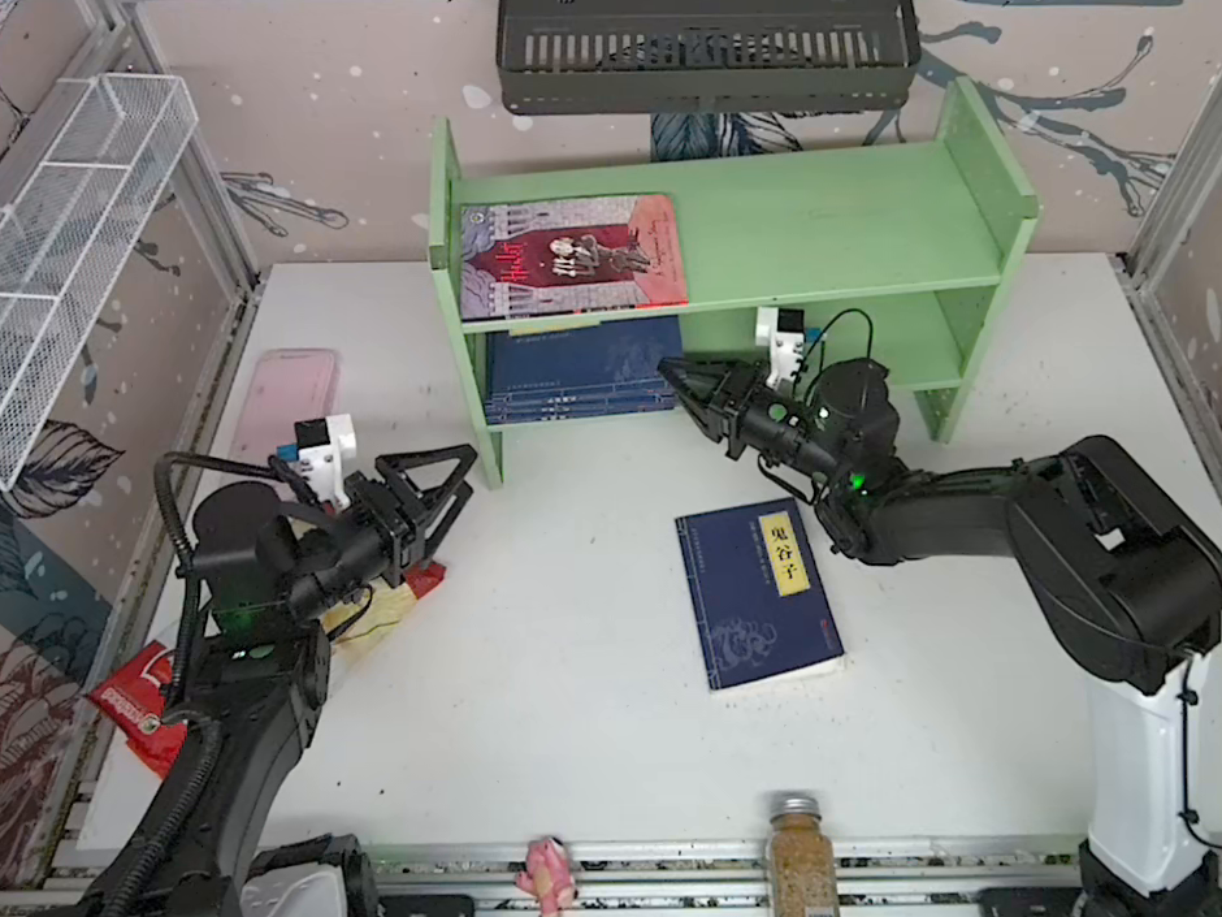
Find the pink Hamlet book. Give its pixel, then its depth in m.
(519, 256), 0.847 m
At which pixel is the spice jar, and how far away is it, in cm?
(804, 894), 72.4 cm
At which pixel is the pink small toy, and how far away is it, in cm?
(549, 877), 75.6 cm
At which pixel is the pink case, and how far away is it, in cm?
(285, 386), 107.6 cm
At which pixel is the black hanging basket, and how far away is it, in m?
(719, 42), 1.071 m
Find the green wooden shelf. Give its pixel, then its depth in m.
(878, 254), 0.871 m
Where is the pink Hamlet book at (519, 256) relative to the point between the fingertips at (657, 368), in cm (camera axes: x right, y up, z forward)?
-12.4, 10.1, -5.5
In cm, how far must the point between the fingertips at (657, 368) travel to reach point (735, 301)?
12.0
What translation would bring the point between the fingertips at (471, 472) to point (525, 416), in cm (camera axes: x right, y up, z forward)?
3.1, 3.9, 11.8
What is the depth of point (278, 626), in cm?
65.1
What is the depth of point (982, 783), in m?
0.838
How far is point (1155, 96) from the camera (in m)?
1.076
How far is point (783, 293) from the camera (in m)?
0.823
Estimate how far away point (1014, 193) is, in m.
0.794
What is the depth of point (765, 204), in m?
0.900
